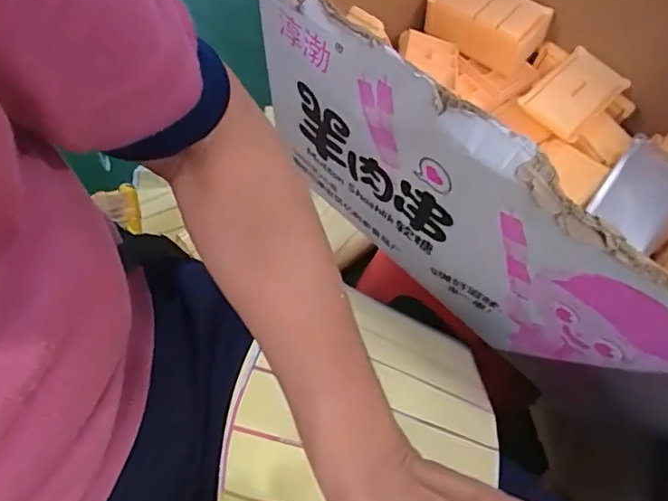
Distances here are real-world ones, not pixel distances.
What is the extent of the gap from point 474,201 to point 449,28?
1.206 feet

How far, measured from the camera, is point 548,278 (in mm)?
422

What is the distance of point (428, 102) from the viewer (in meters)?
0.391

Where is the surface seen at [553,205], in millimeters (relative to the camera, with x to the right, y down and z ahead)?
(148, -31, 352)

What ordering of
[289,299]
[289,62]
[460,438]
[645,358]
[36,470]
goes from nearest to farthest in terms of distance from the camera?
[36,470] → [289,299] → [460,438] → [645,358] → [289,62]

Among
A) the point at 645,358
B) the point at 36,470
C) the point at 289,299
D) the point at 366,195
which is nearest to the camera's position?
the point at 36,470

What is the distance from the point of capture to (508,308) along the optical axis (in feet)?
1.663

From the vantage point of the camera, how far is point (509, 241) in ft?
1.386

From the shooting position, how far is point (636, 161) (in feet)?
1.907

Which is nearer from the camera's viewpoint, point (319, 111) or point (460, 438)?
point (460, 438)

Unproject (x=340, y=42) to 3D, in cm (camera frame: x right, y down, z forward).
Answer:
(0.6, -17.0, 42.7)

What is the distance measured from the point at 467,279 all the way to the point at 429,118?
7.57 inches

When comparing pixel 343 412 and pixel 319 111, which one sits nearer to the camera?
pixel 343 412

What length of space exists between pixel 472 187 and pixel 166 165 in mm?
228

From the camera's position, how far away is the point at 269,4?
46.7 centimetres

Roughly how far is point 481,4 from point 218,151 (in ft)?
1.838

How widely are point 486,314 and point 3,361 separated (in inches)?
17.84

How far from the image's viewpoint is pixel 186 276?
40.3 cm

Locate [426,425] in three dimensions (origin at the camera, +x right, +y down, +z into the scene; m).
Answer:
(0.061, 0.112, 0.346)

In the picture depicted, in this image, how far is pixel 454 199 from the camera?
443mm

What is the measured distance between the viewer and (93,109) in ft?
0.690

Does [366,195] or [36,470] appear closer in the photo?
[36,470]

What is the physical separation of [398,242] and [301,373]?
1.046 feet
